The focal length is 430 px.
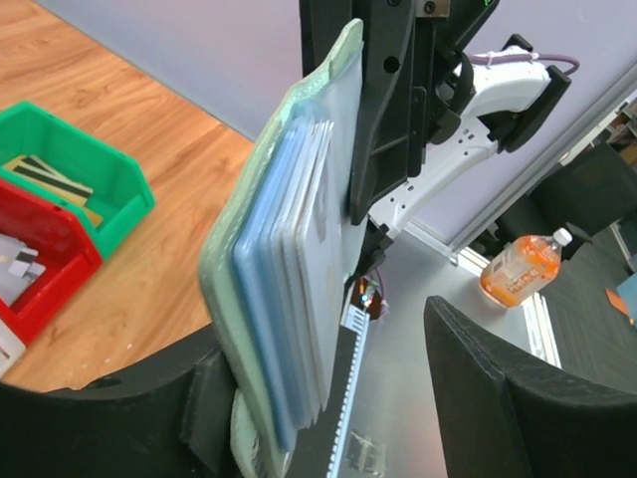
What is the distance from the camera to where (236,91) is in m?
0.887

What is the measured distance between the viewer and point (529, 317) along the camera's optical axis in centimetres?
93.5

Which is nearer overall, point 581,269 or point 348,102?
point 348,102

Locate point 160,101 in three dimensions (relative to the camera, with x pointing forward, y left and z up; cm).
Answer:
(79.3, 28.1, 24.7)

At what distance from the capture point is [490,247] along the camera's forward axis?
2502 mm

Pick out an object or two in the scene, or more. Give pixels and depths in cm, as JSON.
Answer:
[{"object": "green tray", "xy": [45, 174], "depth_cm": 55.8}]

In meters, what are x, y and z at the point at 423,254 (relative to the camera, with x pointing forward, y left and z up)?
(0.892, -0.222, -0.033)

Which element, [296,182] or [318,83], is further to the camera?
[318,83]

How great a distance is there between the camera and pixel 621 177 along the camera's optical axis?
2.283 metres

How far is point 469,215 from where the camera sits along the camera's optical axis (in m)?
0.904

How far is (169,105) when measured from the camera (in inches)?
31.30

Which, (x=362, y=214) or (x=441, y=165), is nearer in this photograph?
(x=362, y=214)

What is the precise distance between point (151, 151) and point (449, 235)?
622mm

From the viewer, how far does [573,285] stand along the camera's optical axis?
329.4 cm

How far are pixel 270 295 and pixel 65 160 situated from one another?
0.581 metres

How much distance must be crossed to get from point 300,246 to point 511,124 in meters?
0.533

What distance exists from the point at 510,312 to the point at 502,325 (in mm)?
63

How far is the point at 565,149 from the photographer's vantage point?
0.762 m
